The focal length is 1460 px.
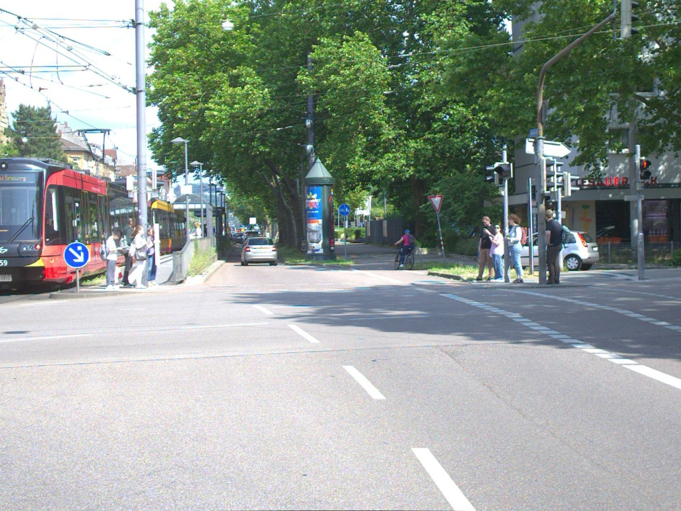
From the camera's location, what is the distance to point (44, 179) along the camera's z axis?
36731 mm

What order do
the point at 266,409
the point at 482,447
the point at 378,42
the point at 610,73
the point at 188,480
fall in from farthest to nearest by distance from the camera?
1. the point at 378,42
2. the point at 610,73
3. the point at 266,409
4. the point at 482,447
5. the point at 188,480

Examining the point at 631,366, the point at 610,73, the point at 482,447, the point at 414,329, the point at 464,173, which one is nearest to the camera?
the point at 482,447

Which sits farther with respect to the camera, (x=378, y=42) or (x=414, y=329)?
(x=378, y=42)

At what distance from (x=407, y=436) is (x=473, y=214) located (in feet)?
189

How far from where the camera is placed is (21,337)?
21.3 meters

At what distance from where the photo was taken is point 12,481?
9269 millimetres

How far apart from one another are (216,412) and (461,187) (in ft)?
189

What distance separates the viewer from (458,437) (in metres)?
11.4

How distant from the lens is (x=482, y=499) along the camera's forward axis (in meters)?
8.73

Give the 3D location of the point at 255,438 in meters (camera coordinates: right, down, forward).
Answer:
(-0.66, 1.41, 11.32)

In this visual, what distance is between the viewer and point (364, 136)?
78.1m

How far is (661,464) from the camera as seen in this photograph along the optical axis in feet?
32.9

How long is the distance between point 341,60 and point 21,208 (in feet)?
117

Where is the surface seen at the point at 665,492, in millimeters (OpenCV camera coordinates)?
(2001, 1446, 8992)

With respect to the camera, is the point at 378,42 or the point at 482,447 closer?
the point at 482,447

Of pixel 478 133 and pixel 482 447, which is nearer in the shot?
pixel 482 447

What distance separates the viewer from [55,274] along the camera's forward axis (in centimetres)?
3618

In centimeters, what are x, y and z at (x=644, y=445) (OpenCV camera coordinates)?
(227, 141, 1093)

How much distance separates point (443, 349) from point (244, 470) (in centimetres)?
910

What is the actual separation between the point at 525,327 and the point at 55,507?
14468 millimetres

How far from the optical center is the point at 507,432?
11.6 m

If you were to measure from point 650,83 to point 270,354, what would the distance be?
43.1 m
